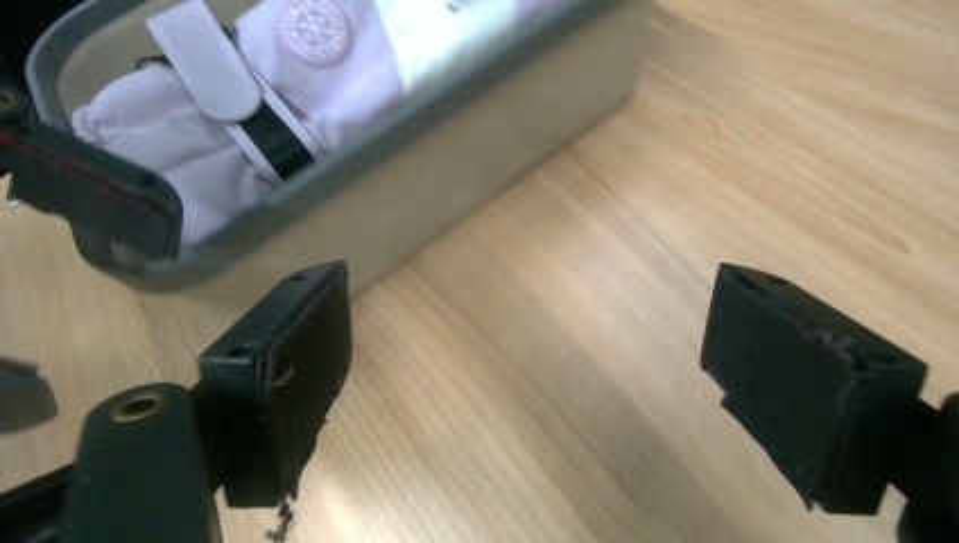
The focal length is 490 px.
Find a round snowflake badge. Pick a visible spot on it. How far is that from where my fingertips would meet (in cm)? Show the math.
Where the fingertips would meet: pixel (517, 299), depth ≈ 11.2 cm
Round snowflake badge: pixel (304, 32), depth ≈ 21.9 cm
Ahead = object depth − fingertip depth = 21.9 − 11.2 = 10.7 cm
Right of the fingertips ≈ -8.7 cm
Down from the fingertips ≈ -11.3 cm
Straight-line distance = √(ahead² + right² + down²) = √(10.7² + (-8.7)² + (-11.3)²) = 17.8 cm
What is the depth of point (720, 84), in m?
0.262
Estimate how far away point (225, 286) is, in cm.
17.7
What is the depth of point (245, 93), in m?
0.208
